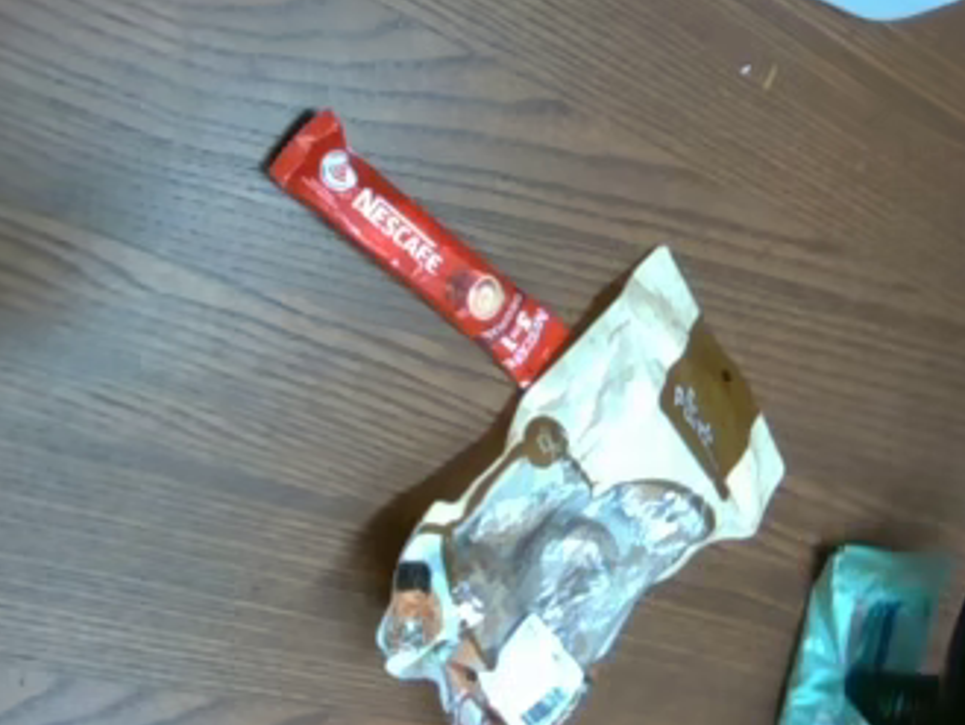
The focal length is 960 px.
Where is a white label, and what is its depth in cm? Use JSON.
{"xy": [535, 679], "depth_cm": 41.9}
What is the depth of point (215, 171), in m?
0.357
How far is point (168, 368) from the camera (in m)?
0.359
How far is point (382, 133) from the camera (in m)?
0.384
